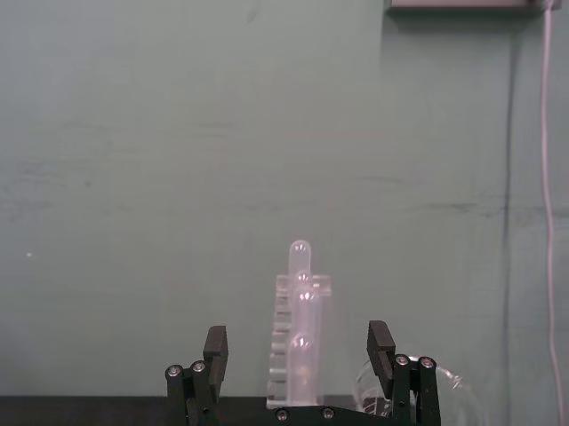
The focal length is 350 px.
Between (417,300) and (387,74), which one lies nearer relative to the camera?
(387,74)

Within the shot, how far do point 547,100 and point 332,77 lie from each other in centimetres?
35.0

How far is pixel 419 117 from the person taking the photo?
1.854ft

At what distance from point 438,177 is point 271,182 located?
0.284 m

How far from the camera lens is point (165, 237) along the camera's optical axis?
63.4 cm

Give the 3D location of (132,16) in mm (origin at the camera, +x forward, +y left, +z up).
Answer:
(523, 228, 299)

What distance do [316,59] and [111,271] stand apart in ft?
1.729

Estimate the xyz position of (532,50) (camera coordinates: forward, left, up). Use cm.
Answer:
(54.4, -39.2, 25.7)

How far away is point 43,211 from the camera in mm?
623

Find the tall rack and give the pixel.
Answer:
(301, 341)

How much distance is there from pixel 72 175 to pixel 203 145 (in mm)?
238

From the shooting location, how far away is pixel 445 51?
0.540 m

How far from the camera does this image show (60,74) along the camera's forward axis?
54.9 centimetres

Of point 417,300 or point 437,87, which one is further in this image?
point 417,300

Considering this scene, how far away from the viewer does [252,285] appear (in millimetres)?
664

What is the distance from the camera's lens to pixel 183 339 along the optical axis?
0.710 meters

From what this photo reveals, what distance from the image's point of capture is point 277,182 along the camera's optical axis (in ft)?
1.955
